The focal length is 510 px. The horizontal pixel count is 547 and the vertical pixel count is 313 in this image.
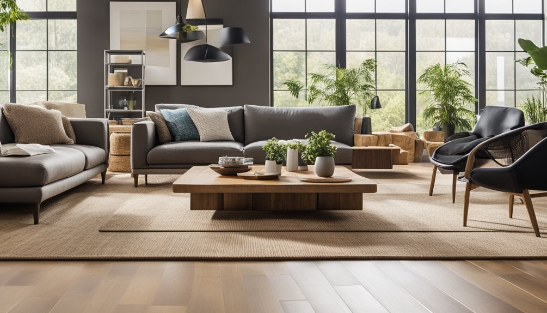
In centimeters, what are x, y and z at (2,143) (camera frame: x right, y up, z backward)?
(-236, 12, -432)

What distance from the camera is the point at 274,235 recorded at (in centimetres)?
295

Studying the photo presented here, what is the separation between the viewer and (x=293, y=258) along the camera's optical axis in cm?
246

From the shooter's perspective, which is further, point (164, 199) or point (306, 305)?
point (164, 199)

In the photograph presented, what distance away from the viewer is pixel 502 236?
3.00 meters

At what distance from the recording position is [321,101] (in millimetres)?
8449

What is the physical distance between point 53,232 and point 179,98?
5216 millimetres

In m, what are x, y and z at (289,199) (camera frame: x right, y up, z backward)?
(0.11, -0.30, -3.61)

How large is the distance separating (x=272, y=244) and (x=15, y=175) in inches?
71.1

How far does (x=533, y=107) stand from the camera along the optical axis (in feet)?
26.2

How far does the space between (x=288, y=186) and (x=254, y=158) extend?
7.09ft

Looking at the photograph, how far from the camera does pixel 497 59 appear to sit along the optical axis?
875 cm

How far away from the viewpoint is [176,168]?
16.7ft

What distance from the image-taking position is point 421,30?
8619mm

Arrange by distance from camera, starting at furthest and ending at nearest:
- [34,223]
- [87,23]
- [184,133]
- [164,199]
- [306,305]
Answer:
1. [87,23]
2. [184,133]
3. [164,199]
4. [34,223]
5. [306,305]

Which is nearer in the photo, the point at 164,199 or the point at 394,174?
the point at 164,199

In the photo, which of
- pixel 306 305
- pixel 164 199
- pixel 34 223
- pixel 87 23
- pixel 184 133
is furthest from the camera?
pixel 87 23

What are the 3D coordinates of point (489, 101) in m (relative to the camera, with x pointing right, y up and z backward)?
(3.55, 0.90, -8.74)

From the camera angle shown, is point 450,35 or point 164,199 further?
point 450,35

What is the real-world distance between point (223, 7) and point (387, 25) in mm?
2714

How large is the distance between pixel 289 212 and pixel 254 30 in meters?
4.89

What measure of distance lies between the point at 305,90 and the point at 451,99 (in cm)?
227

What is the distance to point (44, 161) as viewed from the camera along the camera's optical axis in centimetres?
341
